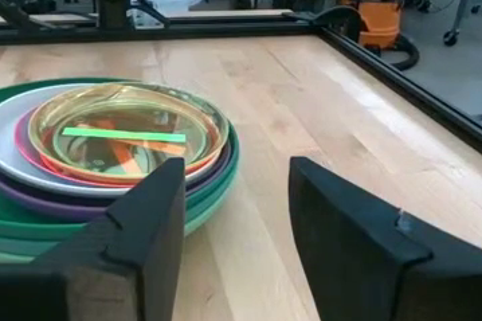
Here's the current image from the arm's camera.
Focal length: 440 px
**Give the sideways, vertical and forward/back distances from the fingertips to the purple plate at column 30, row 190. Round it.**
10 cm left / 8 cm down / 11 cm forward

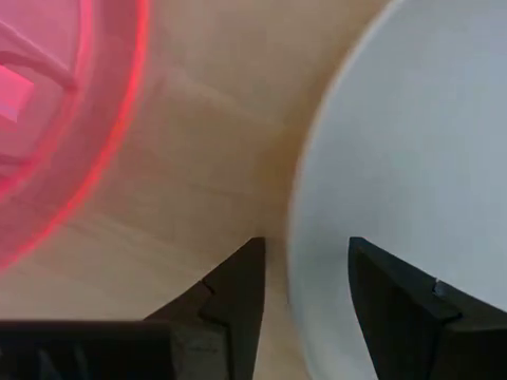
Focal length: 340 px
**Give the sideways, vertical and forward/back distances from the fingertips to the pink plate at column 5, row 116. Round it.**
7 cm left / 4 cm up / 1 cm back

